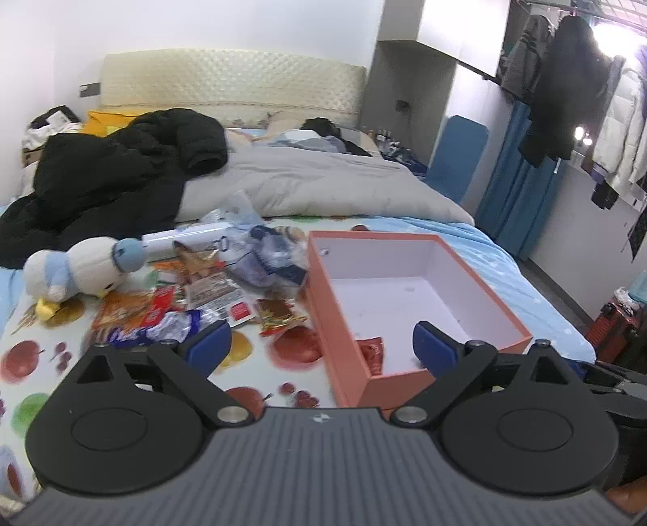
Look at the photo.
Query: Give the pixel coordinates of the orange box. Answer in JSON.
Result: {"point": [335, 323]}
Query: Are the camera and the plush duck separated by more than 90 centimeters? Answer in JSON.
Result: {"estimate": false}
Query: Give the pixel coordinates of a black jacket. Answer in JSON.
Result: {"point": [121, 182]}
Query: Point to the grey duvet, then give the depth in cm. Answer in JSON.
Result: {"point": [323, 186], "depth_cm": 91.0}
